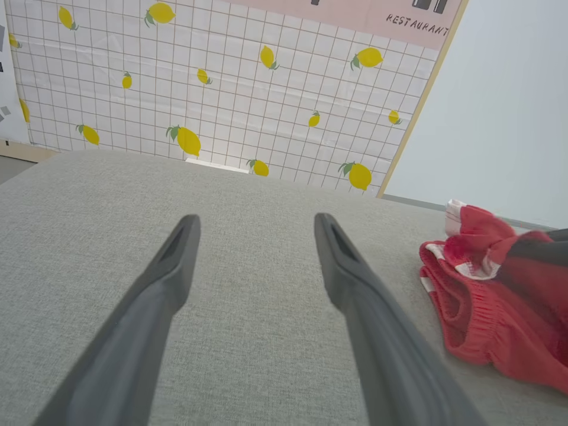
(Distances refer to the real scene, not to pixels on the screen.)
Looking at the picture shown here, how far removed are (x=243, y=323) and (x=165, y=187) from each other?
8.57 inches

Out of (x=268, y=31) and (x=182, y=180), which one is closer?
(x=182, y=180)

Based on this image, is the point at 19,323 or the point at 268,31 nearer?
the point at 19,323

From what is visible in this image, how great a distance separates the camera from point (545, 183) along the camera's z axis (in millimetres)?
1195

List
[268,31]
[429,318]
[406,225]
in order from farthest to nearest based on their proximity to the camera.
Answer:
[268,31] > [406,225] > [429,318]

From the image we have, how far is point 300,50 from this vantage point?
2.597 ft

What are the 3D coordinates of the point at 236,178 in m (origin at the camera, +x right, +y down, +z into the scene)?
(-0.074, -0.055, 0.440)

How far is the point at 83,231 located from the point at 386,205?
0.426m

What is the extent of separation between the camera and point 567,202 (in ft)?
4.089

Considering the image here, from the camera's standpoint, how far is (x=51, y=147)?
89.0cm

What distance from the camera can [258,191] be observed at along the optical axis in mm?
412

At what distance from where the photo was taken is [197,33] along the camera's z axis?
749mm

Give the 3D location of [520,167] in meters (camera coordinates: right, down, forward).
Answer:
(0.868, -0.169, 1.152)

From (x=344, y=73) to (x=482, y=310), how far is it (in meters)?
0.757

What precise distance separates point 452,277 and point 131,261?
0.286m

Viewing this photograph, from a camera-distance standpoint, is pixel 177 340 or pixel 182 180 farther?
pixel 182 180

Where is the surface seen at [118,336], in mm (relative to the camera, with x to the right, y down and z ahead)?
(-36, 27, 59)

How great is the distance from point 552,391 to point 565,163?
1.261m

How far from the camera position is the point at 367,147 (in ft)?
3.108

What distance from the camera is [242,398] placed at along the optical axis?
7.28 inches

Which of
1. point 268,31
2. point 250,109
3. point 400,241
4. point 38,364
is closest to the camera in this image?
point 38,364

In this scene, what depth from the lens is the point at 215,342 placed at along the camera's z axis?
0.208 m

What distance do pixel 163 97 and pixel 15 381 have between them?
0.846 metres
